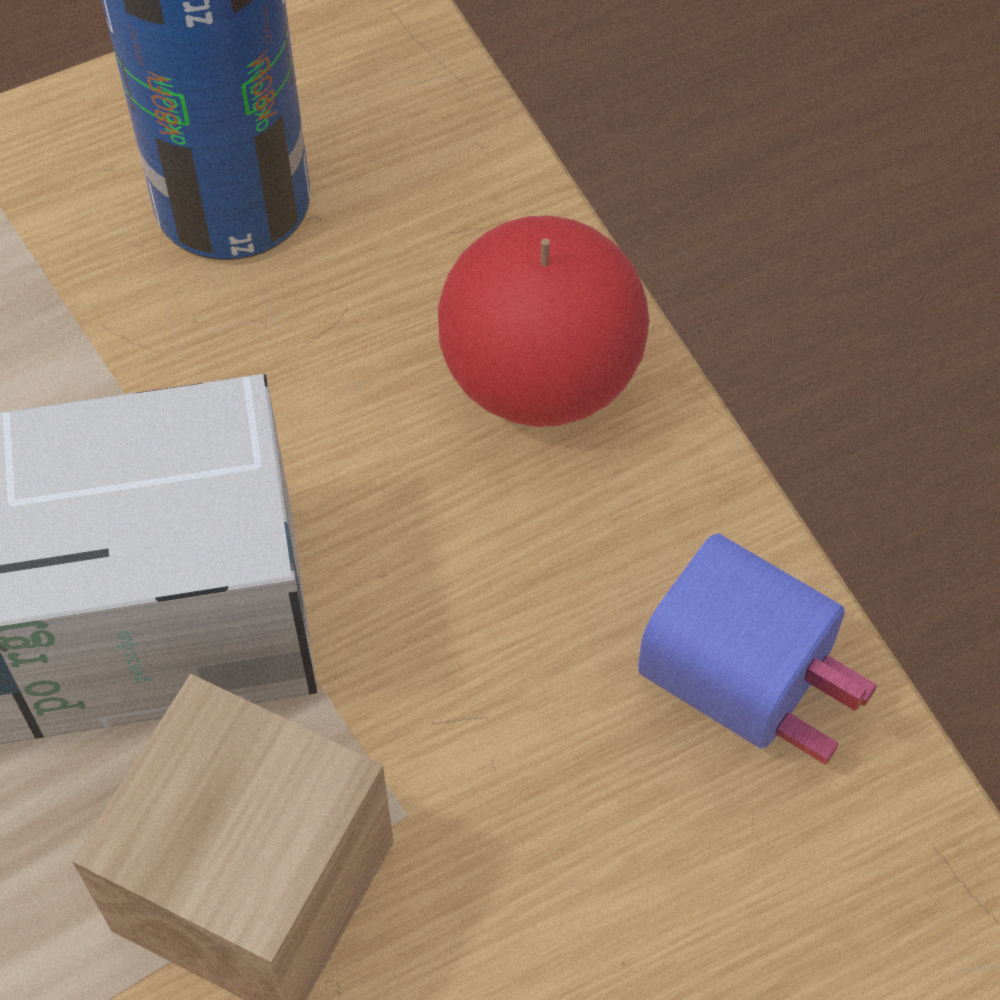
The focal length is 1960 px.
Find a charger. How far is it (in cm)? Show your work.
Location: (749, 647)
Opposite edges: (667, 594), (854, 710)
Size in pixels = √((854 − 667)² + (710 − 594)²) = 220 px
Physical size ≈ 6.1 cm
Depth = focal length × physical size / size in pixels = 1960 × 6.1 / 220 = 54.3 cm
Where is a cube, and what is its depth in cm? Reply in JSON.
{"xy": [238, 845], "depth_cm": 49.1}
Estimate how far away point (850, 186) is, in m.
1.769
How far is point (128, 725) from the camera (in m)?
0.569
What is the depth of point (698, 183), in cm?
177.1
